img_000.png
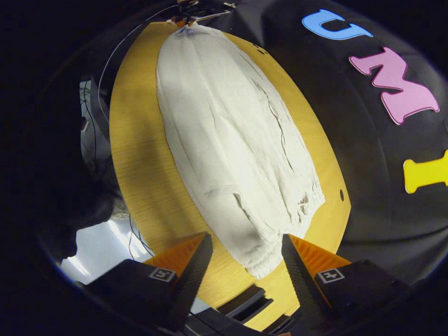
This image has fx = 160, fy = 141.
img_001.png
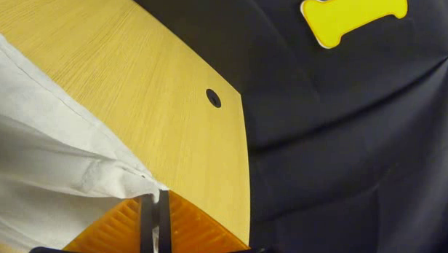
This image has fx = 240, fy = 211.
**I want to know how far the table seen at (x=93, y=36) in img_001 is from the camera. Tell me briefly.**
Estimated at 308 mm.

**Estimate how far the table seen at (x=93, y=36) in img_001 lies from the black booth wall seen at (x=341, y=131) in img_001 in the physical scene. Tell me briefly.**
Roughly 754 mm in a straight line.

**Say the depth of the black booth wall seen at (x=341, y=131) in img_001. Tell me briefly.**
Somewhere near 714 mm.

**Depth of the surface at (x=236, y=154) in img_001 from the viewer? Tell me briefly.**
Depth: 524 mm.

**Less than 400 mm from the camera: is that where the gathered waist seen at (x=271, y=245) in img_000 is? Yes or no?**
Yes.

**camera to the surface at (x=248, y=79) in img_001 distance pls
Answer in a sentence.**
Its depth is about 676 mm.

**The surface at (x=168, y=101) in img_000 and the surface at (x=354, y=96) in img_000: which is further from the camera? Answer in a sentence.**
The surface at (x=354, y=96) in img_000 is deeper.

